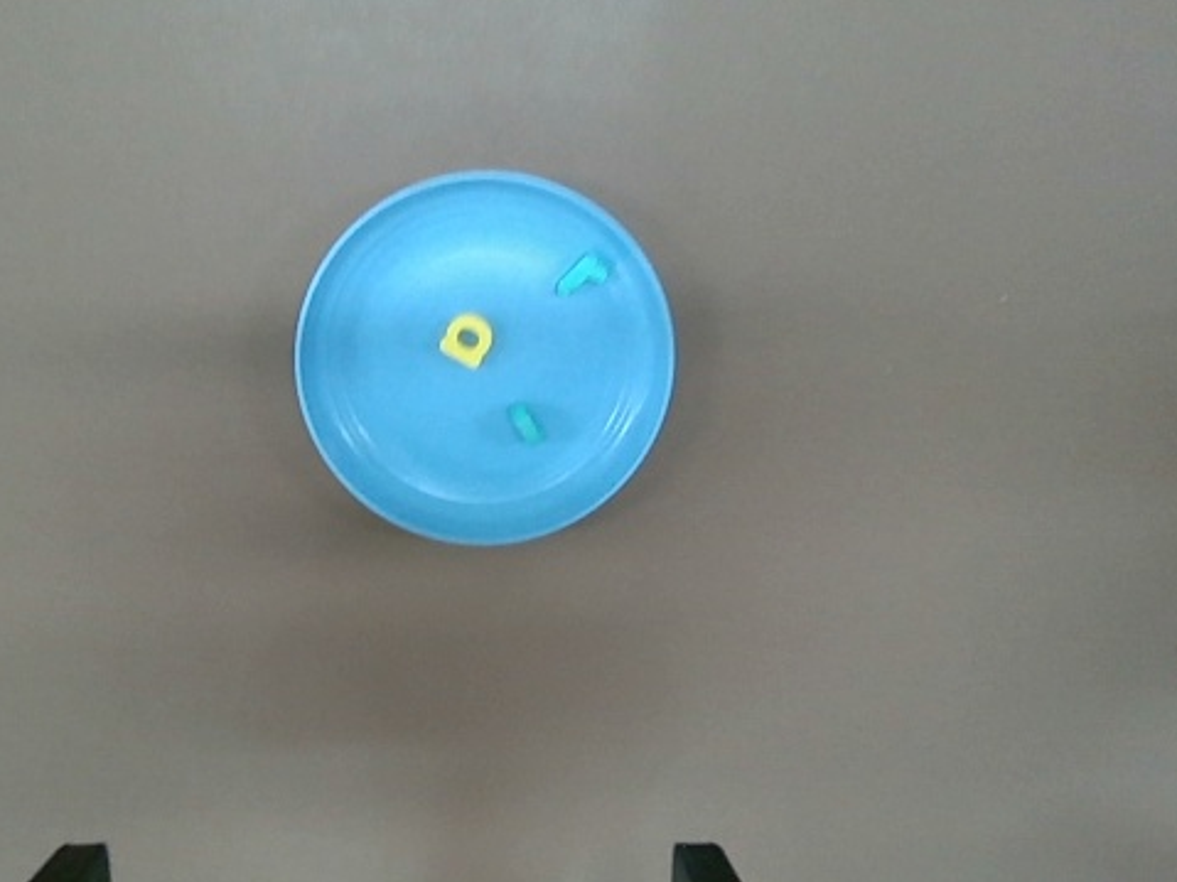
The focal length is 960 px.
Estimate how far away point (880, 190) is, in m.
0.490
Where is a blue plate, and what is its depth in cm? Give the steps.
Pixel: (487, 357)
Opposite edges: (296, 358), (672, 358)
Apparent size = 672 - 296 = 376 px
True size ≈ 19.6 cm
Depth = focal length · true size / apparent size = 960 · 19.6 / 376 = 50.0 cm
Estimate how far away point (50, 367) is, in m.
0.521
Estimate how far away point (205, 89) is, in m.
0.471
